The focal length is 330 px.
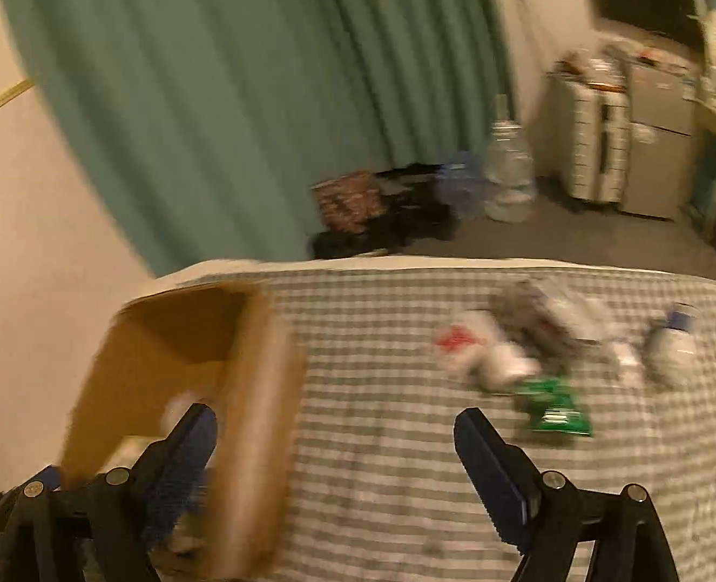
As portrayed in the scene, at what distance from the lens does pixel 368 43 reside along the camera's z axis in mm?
1368

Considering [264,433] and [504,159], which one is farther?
[504,159]

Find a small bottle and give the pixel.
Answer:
(672, 344)

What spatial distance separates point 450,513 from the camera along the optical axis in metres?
0.228

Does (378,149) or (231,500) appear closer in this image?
(231,500)

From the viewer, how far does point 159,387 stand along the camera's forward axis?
0.370m

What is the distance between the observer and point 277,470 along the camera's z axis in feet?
0.829

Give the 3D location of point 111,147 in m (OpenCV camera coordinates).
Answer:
(-0.531, -0.332, 0.533)

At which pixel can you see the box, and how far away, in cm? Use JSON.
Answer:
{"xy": [256, 430], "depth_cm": 23.2}

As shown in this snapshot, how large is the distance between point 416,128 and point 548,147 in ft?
2.386

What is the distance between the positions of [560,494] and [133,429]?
42.7 cm

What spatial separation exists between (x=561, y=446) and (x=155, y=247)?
2.841 ft

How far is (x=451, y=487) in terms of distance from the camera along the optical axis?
0.803ft

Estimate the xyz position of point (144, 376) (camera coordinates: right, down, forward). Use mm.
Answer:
(-271, 105, 350)

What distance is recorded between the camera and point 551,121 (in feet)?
4.346

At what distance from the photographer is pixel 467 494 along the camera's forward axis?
0.775 feet

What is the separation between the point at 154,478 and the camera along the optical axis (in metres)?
0.061

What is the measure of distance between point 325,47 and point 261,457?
1.727m

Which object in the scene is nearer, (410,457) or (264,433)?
(264,433)

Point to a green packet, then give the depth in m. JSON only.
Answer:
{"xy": [556, 409], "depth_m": 0.246}
